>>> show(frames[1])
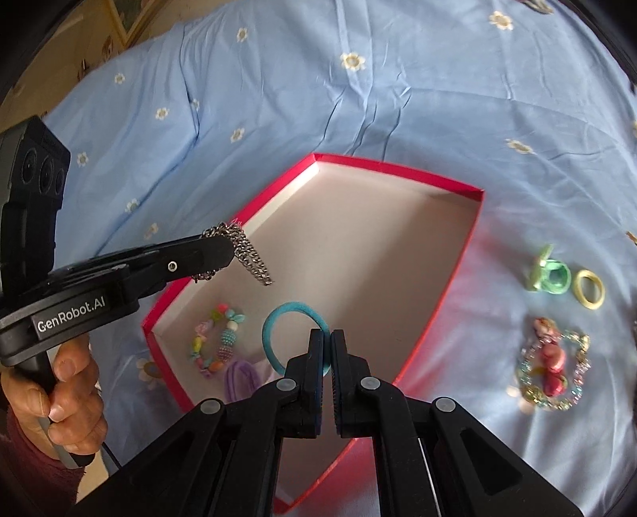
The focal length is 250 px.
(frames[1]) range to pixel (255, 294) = 21 cm.
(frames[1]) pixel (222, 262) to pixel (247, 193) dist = 20 cm.
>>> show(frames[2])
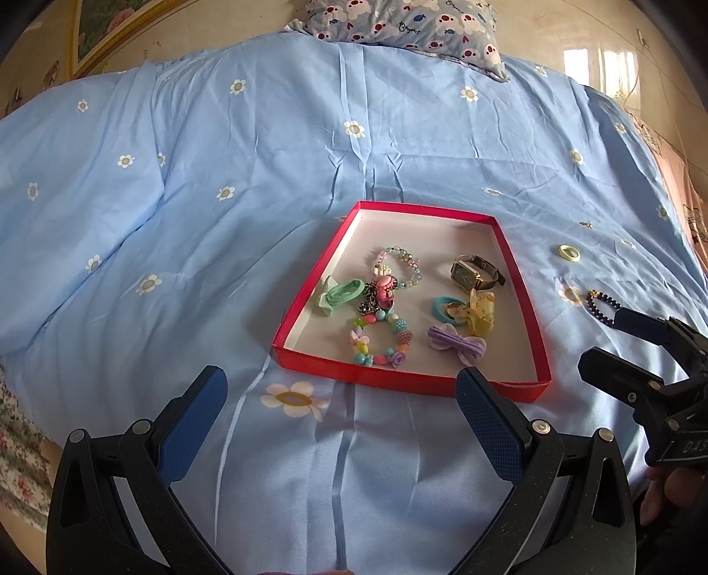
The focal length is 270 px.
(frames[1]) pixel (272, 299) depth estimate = 20 cm.
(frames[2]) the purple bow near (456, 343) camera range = 21 cm.
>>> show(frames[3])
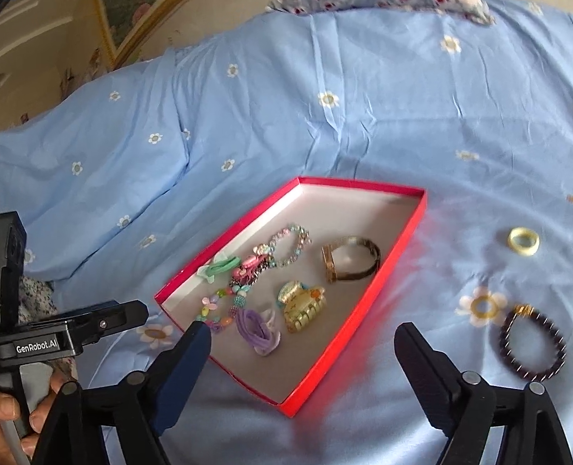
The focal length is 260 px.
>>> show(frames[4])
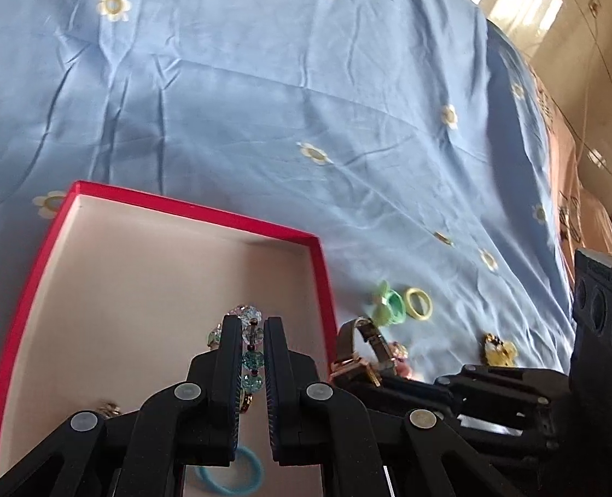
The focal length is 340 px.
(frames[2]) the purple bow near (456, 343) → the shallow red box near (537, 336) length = 7 cm.
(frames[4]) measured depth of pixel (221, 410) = 7 cm.
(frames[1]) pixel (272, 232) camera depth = 26 cm.
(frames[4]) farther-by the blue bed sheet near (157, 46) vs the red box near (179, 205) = 9 cm.
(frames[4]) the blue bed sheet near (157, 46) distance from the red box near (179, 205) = 25 cm.
